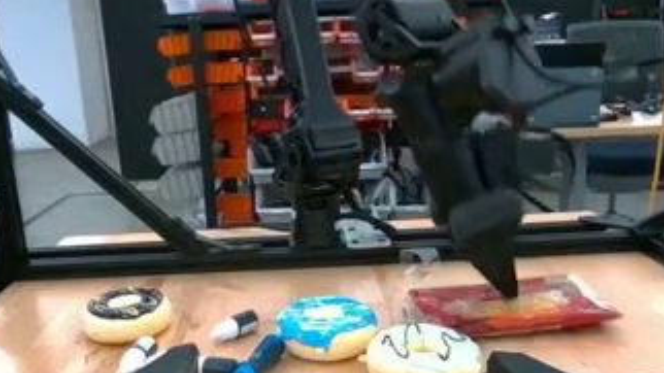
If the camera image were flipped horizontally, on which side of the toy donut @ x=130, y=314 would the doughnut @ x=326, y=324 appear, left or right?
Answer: left
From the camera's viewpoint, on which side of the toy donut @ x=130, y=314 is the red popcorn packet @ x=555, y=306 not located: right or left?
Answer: left
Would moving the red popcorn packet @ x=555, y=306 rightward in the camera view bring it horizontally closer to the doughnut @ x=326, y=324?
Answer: no
